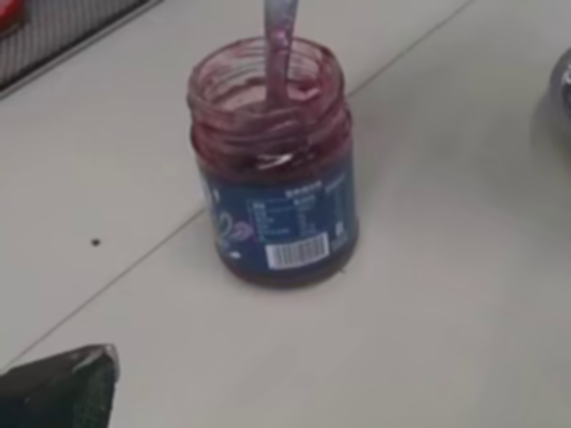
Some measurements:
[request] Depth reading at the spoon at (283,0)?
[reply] roughly 10.2 inches
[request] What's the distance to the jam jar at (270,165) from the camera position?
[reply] roughly 10.0 inches
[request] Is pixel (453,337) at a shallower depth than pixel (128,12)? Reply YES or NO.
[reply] YES
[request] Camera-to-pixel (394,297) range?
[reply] roughly 11.2 inches
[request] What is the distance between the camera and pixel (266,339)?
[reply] roughly 10.9 inches
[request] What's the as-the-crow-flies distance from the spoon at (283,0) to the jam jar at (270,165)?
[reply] roughly 2.2 inches
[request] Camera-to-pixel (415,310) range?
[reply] roughly 11.0 inches
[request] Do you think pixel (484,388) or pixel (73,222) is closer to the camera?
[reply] pixel (484,388)
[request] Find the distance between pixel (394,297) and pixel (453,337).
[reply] roughly 1.1 inches
